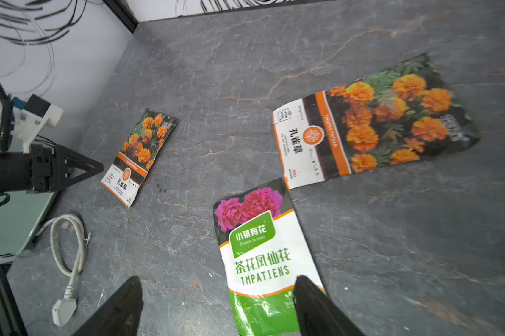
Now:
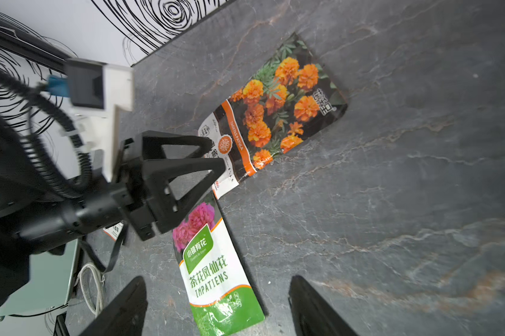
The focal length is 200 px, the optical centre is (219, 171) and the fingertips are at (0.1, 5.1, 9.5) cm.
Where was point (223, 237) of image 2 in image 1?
[290, 230]
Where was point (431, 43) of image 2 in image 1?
out of view
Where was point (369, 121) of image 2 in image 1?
[500, 161]
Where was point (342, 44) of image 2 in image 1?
[479, 82]
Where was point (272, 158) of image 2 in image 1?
[375, 165]
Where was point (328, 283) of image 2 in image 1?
[424, 303]
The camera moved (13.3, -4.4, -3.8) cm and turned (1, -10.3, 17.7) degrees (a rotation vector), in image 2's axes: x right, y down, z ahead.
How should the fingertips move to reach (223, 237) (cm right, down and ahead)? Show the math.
In image 1: (290, 230)
Lens distortion: small
With the camera's turn undone = (290, 230) rotated by (-1, 10.3, -17.7) degrees = (351, 207)
Shift in x = 351 - 223 = 128 px
Pixels from centre = 351 - 219 = 132 px
Depth = (focal length * move right - pixels from centre * move ahead) / shift = (200 * 13.3 - 132 * (-3.8)) / 128 = (2660 - (-501.6)) / 128 = 3161.6 / 128 = 24.7 cm
Right of the camera: about 0.6 cm
Down from the camera: about 7.6 cm
Offset = (right, down, depth) - fingertips = (0.6, 7.6, 24.7) - (0.1, 5.1, 9.5) = (0.5, 2.5, 15.2) cm
Would closing now pinch that exact spot? no
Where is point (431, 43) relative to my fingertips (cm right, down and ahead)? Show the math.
In image 1: out of view, so can't triangulate
Estimated depth: about 14.9 cm
Right of the camera: about 15.9 cm
Down from the camera: about -8.9 cm
Offset = (right, down, depth) - fingertips = (15.9, -8.9, 14.9) - (0.1, 5.1, 9.5) = (15.8, -14.0, 5.4) cm
Would closing now pinch that exact spot? no
